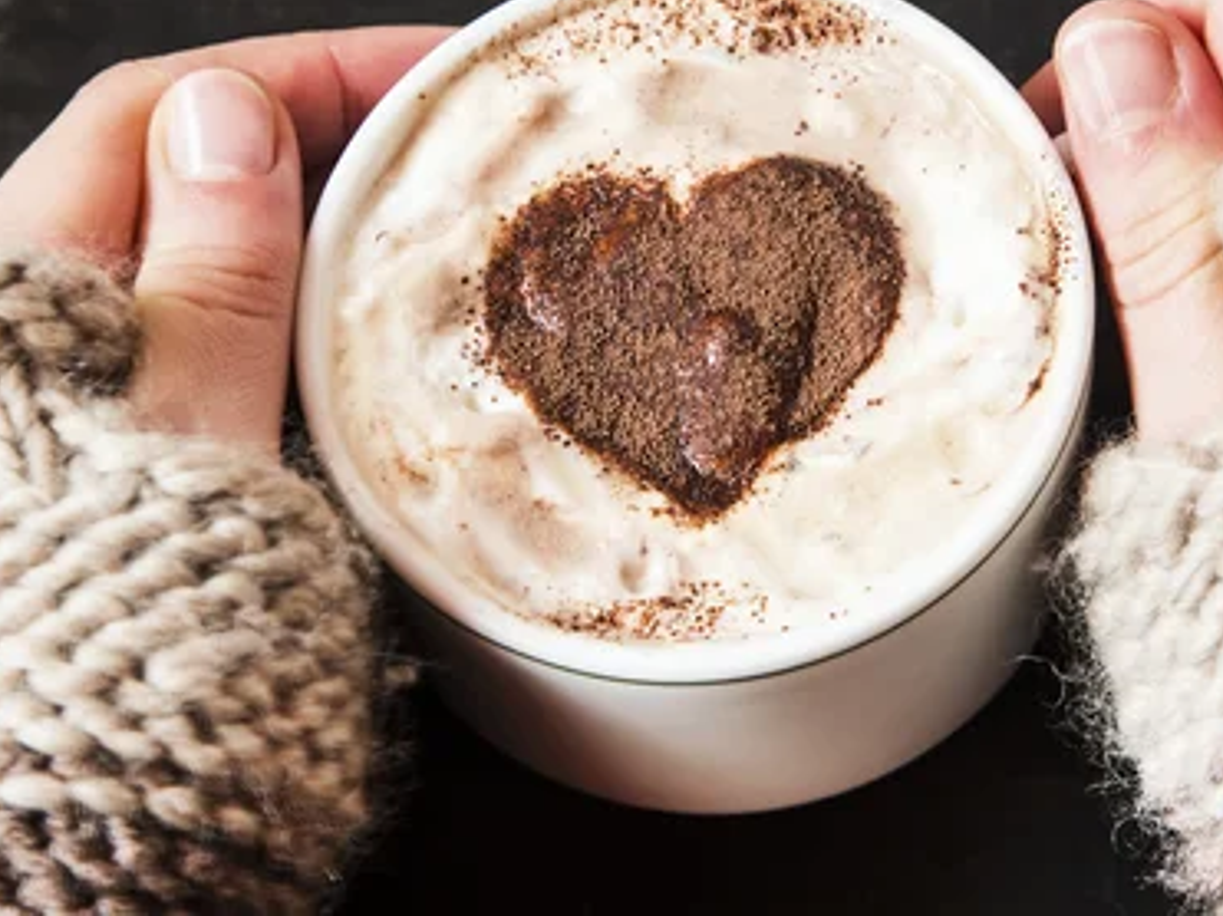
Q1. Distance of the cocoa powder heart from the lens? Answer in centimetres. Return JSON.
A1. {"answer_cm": 38.7}

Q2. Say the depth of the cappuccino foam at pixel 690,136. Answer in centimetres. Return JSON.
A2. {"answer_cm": 39.7}

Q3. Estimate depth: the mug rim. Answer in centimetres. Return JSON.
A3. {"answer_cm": 36.2}

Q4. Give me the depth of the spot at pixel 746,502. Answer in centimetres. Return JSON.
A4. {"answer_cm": 37.6}

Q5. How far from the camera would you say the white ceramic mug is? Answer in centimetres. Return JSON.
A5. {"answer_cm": 36.3}

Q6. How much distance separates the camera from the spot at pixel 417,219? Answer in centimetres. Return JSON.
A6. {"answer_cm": 39.0}

